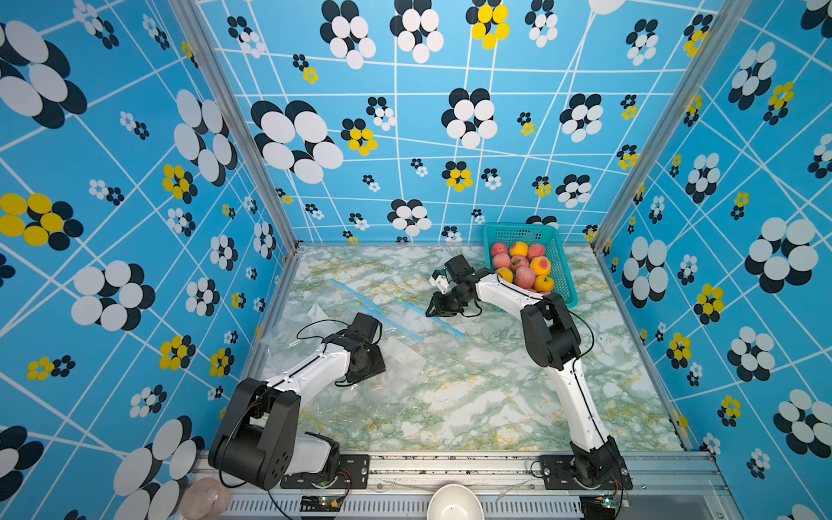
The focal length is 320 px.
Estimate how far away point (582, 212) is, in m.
1.166
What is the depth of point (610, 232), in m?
1.181
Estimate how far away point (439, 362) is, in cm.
92.7
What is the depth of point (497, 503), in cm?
71.8
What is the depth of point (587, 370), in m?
0.912
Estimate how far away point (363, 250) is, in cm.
122.0
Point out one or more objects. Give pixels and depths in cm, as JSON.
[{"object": "orange red peach in basket", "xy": [541, 265], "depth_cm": 107.8}, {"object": "aluminium front rail", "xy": [402, 485], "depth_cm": 73.7}, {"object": "pink translucent object", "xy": [204, 498], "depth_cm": 71.3}, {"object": "white bowl", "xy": [452, 501], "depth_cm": 69.1}, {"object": "yellow peach in basket", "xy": [520, 248], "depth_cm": 113.9}]
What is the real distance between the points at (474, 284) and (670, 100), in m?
0.730
